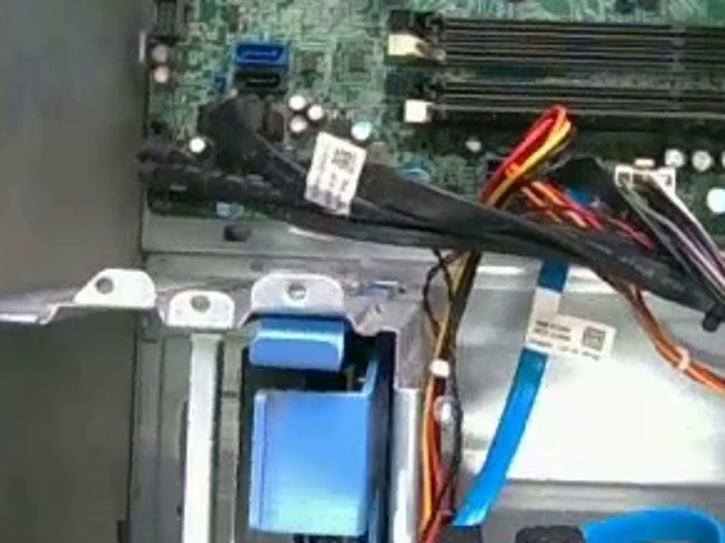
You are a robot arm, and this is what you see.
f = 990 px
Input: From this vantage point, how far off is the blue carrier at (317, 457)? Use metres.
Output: 0.188 meters
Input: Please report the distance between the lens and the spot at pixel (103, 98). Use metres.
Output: 0.286 meters
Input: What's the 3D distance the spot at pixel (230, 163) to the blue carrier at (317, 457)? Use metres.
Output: 0.116 meters
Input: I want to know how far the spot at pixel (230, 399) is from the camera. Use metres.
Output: 0.197 meters
